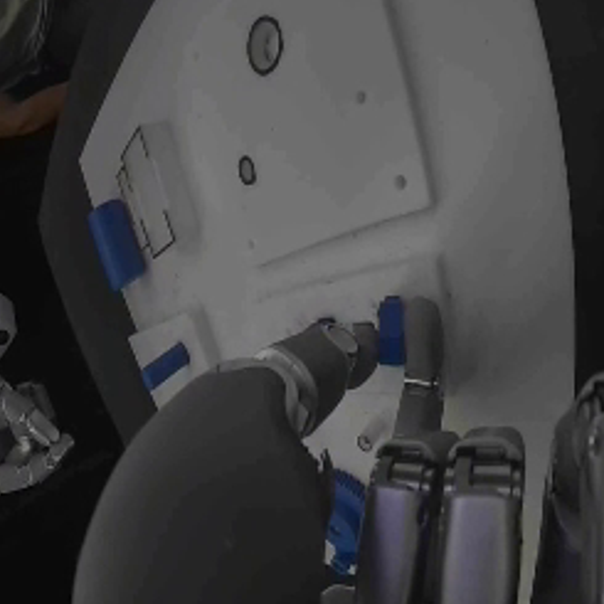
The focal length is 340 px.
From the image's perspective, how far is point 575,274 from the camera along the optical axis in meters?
0.097

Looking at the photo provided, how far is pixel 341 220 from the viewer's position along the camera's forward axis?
145 mm

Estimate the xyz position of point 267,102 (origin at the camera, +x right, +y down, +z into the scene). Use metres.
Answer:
(-0.017, -0.075, 0.152)

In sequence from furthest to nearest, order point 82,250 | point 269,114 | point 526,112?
point 82,250 > point 269,114 > point 526,112

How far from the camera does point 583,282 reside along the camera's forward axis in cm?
9.5

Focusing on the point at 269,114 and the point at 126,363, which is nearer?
the point at 269,114

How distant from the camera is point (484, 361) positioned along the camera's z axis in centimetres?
12.7

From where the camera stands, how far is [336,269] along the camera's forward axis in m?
0.164

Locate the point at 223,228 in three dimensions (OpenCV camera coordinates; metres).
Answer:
(-0.049, -0.038, 0.210)

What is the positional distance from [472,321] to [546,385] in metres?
0.038

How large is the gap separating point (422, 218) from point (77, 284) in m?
0.570

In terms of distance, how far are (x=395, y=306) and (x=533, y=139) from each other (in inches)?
2.89

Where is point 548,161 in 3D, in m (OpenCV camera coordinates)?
(0.081, -0.044, 0.095)

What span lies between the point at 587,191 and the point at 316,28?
114 mm

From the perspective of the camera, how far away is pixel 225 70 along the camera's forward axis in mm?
163

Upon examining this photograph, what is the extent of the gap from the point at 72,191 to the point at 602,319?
0.541 m

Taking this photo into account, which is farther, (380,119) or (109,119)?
(109,119)

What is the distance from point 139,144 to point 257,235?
10.7 cm

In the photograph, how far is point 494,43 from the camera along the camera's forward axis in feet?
0.315

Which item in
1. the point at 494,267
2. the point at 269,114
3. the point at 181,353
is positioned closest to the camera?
the point at 494,267

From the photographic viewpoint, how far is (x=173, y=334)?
272 millimetres

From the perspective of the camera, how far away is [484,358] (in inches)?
5.00

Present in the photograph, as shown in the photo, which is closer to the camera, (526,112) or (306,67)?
(526,112)
